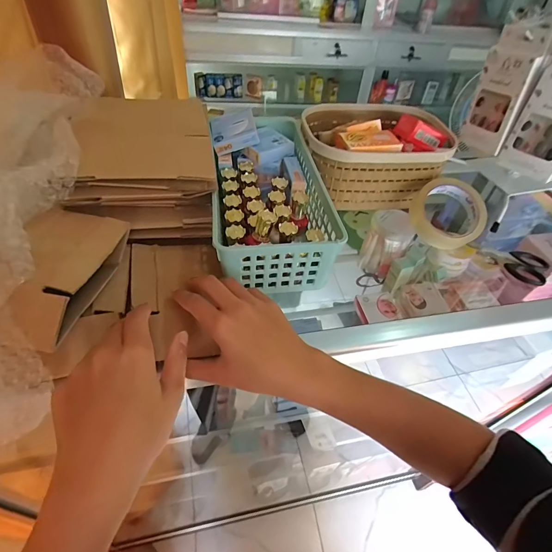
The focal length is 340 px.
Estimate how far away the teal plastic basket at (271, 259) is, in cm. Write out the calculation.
Endpoints: (276, 116), (276, 294)
Real span ≈ 23.9 cm
Span in pixels = 294 - 116 = 178 px
Depth = focal length · real span / span in pixels = 340 · 23.9 / 178 = 45.7 cm
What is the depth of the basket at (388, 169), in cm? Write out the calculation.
Endpoints: (304, 141), (457, 141)
Real span ≈ 24.1 cm
Span in pixels = 457 - 304 = 153 px
Depth = focal length · real span / span in pixels = 340 · 24.1 / 153 = 53.6 cm
